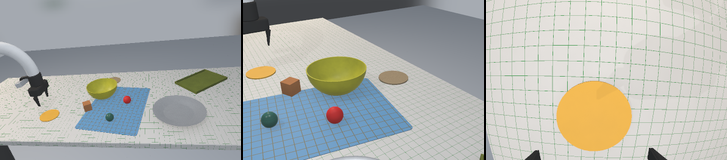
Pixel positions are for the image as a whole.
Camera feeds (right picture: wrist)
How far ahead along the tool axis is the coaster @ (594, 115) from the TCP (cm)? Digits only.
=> 8.8
